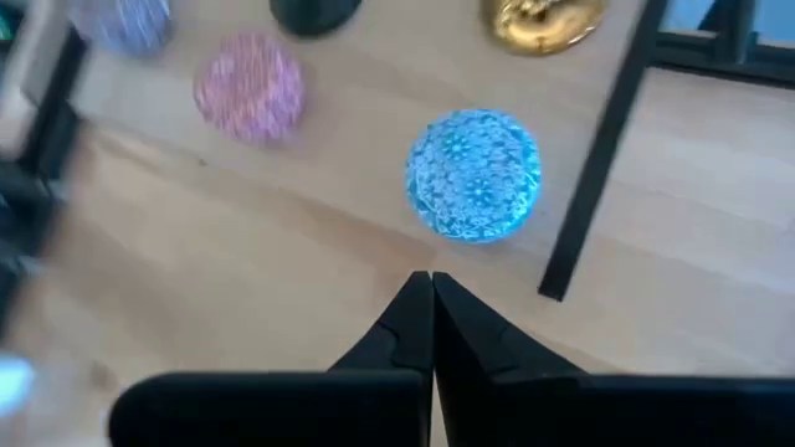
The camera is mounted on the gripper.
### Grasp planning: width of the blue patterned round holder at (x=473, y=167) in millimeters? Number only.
61

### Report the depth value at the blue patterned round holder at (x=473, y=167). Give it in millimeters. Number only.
185

